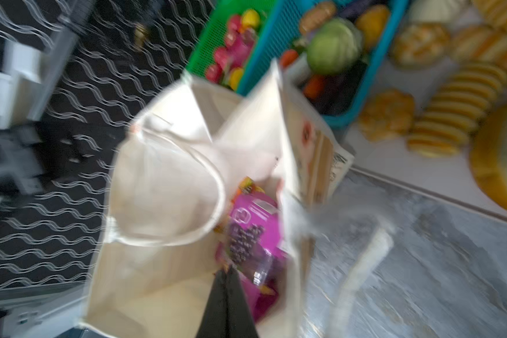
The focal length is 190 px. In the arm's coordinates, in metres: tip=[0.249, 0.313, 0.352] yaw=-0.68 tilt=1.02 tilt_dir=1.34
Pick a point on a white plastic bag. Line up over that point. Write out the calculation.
White plastic bag: at (181, 166)
Where the gripper would land: (332, 263)
Error right in the image ≈ -0.132 m
Error up in the image ≈ 0.121 m
Image right, in the arm's axes = (cos(yaw), sin(yaw)) = (cos(-0.68), sin(-0.68)) = (0.778, -0.629)
Image up, in the arm's axes = (-sin(yaw), cos(yaw)) = (0.629, 0.778)
Move = error right × image right + error up × image up = -0.132 × (0.778, -0.629) + 0.121 × (0.629, 0.778) = (-0.027, 0.177) m
Goal = tip + move = (0.249, 0.313) + (-0.027, 0.177) = (0.222, 0.490) m
Length of the move = √((-0.027)² + 0.177²) = 0.179 m
Lined up before the move (within 0.02 m)? 0.179 ≥ 0.02, so no
